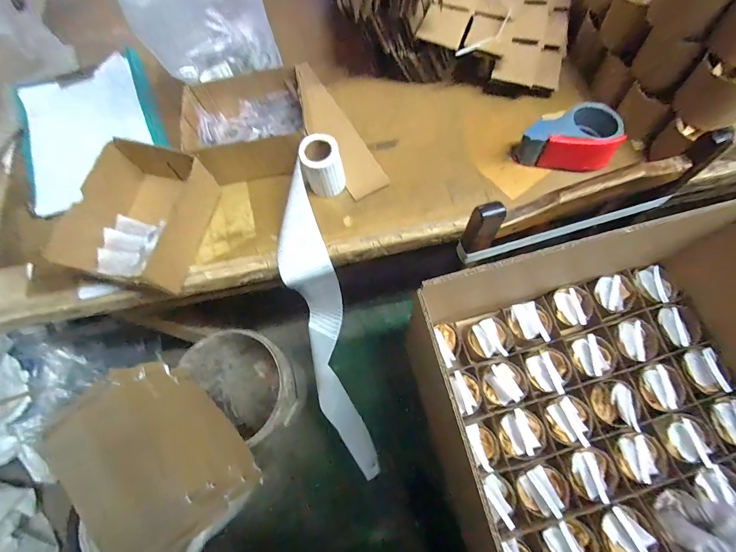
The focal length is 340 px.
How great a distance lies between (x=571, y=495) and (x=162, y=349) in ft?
3.808

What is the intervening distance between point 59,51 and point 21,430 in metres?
0.835

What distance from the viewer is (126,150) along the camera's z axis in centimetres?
54.6

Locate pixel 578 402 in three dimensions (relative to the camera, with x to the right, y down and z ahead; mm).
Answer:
(411, 247, 672)

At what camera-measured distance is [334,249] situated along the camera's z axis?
563 millimetres

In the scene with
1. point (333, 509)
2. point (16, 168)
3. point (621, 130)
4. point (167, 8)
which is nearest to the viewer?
point (167, 8)

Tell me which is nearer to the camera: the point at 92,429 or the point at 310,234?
the point at 310,234

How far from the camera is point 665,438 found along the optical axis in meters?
0.646

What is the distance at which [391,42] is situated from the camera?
0.612 meters

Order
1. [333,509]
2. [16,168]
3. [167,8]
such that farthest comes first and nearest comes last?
[333,509] > [16,168] > [167,8]

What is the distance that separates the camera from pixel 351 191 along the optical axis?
59.5 centimetres

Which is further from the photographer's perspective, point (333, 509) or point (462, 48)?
point (333, 509)

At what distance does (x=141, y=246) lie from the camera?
1.815 ft

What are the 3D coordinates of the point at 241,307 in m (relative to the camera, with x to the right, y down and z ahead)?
(-0.448, 0.113, 1.219)

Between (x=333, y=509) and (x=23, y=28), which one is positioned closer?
(x=23, y=28)

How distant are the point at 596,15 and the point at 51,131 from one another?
1.023 metres

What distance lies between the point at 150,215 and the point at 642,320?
99.9 cm

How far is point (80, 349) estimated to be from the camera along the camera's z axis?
925 mm

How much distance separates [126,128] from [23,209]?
0.224 metres

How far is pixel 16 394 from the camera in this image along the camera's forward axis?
80.4 cm

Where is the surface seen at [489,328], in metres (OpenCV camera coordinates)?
(0.257, 0.111, 0.725)

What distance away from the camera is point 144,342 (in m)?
1.071

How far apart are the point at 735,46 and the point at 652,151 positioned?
0.526 ft
